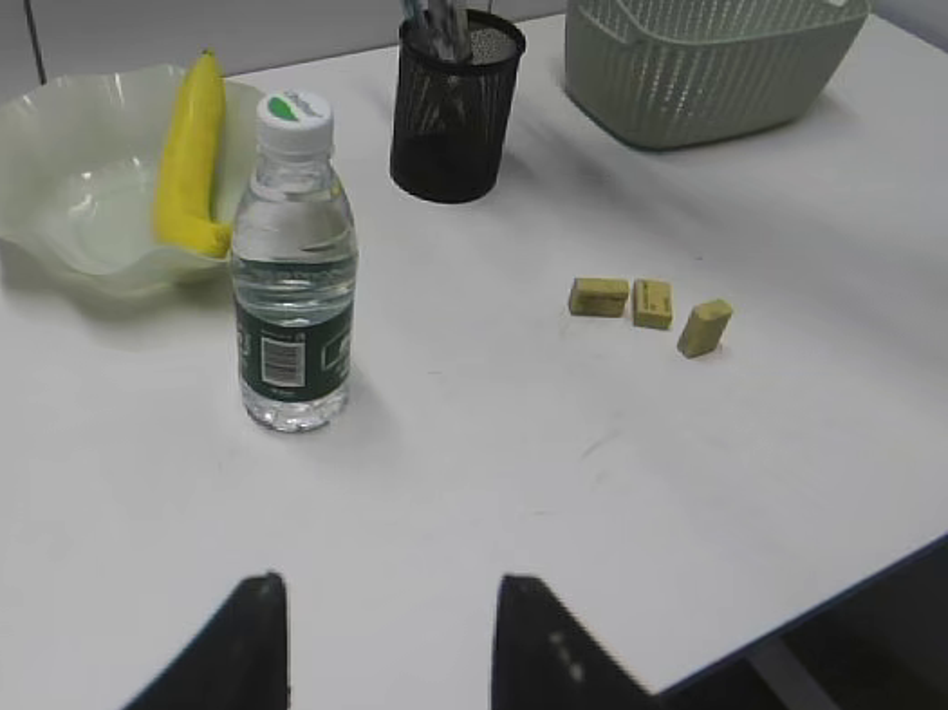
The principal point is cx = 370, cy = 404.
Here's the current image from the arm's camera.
so where's the banana relative to the camera? x, y, z please, in cm, axes x right, y down, z forward.

(-10.9, -10.2, 51.7)

Suppose the camera sits at the origin with axes x right, y down, z forward. Where, in cm, is the bottle?

(-3.2, -6.7, 38.3)

